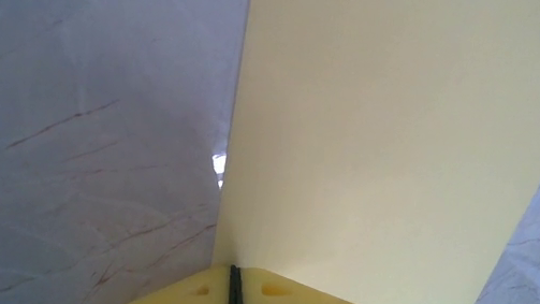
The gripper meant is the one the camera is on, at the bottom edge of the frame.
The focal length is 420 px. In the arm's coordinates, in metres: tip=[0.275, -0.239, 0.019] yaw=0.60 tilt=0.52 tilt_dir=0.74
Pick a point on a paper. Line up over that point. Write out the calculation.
Paper: pixel (389, 86)
Spot straight below the gripper: (231, 283)
Offset right in the picture ≈ 0.039 m
Offset up in the picture ≈ 0.041 m
Picture right, in the arm's axes = (cos(yaw), sin(yaw)) = (cos(0.60), sin(0.60)) = (0.825, 0.565)
Picture up, in the arm's axes = (-sin(yaw), cos(yaw)) = (-0.565, 0.825)
Move = offset right × picture right + offset up × picture up = 0.039 × (0.825, 0.565) + 0.041 × (-0.565, 0.825) = (0.009, 0.056) m
Goal = tip + move = (0.275, -0.239) + (0.009, 0.056) = (0.284, -0.183) m
Distance to move = √(0.009² + 0.056²) = 0.057 m
Lined up before moving (within 0.02 m)? 0.057 ≥ 0.02, so no
